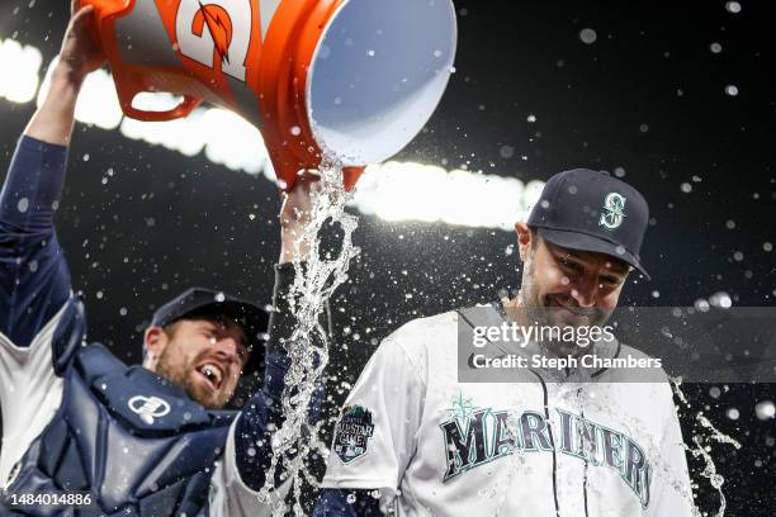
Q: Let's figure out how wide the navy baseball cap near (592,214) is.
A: About 0.19 m, judging by the image.
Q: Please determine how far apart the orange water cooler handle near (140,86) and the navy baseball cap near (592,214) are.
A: I'd say 0.81 m.
